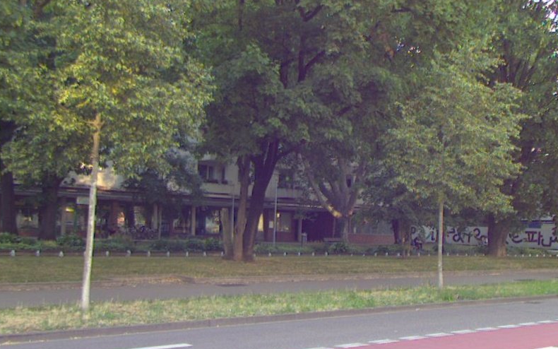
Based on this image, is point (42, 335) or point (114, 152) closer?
point (42, 335)

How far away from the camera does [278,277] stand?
20.5 m

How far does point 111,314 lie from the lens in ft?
38.4

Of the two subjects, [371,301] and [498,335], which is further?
[371,301]

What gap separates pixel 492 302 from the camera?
17.2 metres

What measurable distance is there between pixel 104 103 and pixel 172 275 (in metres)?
9.01

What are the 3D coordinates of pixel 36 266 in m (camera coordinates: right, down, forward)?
(-6.39, 2.35, 18.41)

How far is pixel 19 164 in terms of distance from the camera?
12631mm

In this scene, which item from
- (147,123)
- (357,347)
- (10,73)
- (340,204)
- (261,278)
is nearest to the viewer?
(357,347)

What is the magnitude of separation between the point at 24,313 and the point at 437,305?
910 cm

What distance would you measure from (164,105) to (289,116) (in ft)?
21.3

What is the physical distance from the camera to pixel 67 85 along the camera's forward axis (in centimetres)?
1218

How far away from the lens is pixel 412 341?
10.1m

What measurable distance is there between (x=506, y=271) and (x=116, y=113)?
67.3 ft

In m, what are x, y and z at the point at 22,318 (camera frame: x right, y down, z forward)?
(-4.16, 2.26, 11.27)

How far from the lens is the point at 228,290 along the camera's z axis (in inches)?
677

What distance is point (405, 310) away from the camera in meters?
15.0

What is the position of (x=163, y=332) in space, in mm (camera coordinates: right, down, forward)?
(-1854, 2438, 11110)

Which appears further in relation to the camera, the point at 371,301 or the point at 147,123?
the point at 371,301

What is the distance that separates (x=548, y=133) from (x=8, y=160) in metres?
21.3

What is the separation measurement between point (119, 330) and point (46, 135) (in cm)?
356

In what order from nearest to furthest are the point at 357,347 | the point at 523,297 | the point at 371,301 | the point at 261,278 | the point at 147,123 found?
the point at 357,347, the point at 147,123, the point at 371,301, the point at 523,297, the point at 261,278

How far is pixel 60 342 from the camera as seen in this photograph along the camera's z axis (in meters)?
9.85
